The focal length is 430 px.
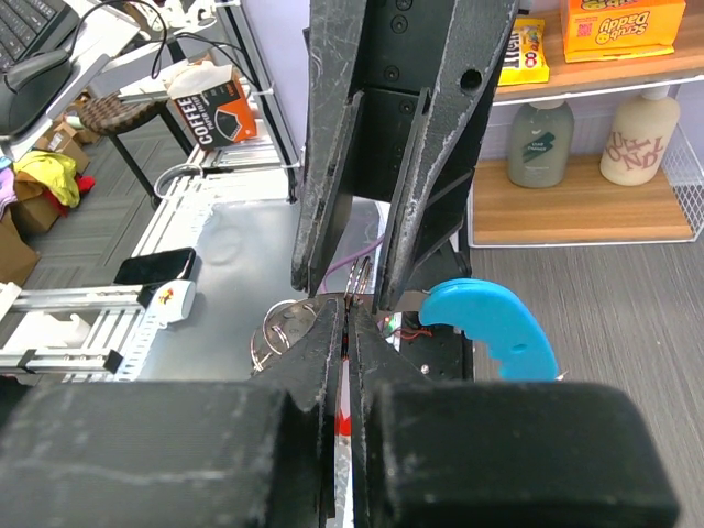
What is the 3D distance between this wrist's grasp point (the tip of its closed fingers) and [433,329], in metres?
0.446

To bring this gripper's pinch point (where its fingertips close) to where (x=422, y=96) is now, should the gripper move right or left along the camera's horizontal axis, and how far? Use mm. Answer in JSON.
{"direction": "right", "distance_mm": 27}

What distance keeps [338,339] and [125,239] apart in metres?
2.253

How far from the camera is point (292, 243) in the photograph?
734mm

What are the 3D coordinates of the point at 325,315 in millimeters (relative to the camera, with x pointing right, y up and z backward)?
(-8, -15, -127)

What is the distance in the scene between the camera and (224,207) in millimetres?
834

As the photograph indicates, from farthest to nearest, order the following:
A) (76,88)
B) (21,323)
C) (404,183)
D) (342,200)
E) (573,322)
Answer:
(21,323) → (573,322) → (76,88) → (342,200) → (404,183)

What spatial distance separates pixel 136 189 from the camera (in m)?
2.327

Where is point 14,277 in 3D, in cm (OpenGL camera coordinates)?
(-157.1, -6.6, -197.4)

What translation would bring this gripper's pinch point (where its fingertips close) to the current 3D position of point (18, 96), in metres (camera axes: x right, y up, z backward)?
(-0.310, 0.174, -0.248)

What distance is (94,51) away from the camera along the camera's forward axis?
41.8cm

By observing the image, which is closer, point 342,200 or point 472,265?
point 342,200

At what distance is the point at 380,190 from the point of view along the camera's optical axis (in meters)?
0.202

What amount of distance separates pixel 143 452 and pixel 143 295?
2.431 ft

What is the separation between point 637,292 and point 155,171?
2.380 m

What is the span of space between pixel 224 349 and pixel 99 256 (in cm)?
174.7

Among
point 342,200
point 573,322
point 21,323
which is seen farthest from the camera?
point 21,323

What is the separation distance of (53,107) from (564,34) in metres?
0.540

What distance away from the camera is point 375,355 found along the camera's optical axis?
3.77 inches

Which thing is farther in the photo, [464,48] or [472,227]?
[472,227]

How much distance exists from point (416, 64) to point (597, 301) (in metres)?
0.505

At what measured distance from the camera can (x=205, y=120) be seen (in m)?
0.911

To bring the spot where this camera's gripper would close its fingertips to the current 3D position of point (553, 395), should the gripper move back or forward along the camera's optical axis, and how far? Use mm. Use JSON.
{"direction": "back", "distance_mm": 115}

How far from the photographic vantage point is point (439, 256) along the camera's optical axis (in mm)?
479

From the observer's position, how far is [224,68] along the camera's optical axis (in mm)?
845

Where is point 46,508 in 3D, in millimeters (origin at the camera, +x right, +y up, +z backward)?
(-21, -16, -29)

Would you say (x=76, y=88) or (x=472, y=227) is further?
(x=472, y=227)
